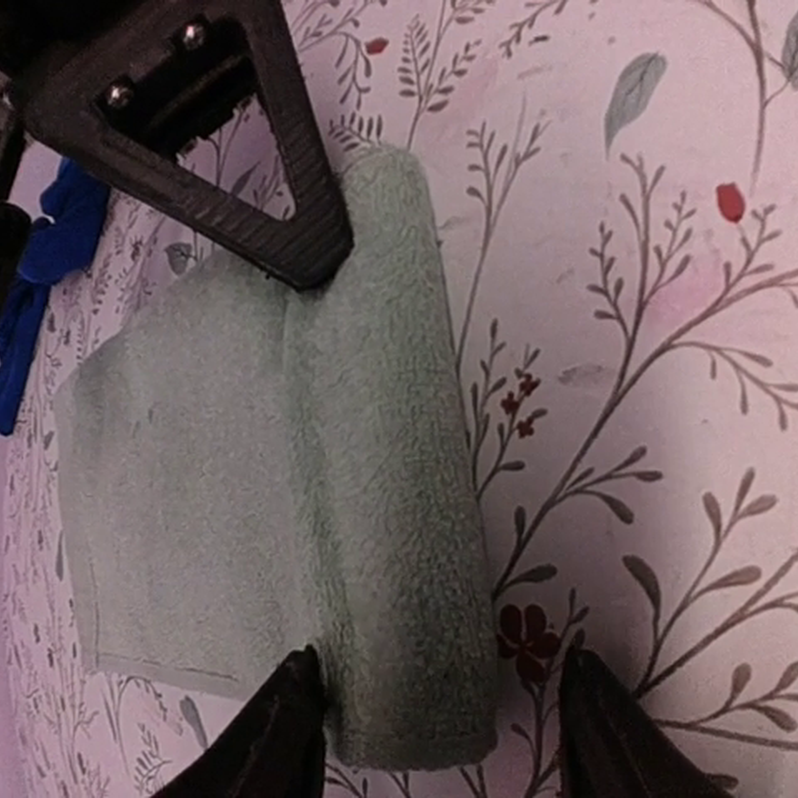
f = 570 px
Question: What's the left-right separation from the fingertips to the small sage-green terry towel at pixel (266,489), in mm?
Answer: 44 millimeters left.

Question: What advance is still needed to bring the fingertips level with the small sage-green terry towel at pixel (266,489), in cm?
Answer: 5.1 centimeters forward.

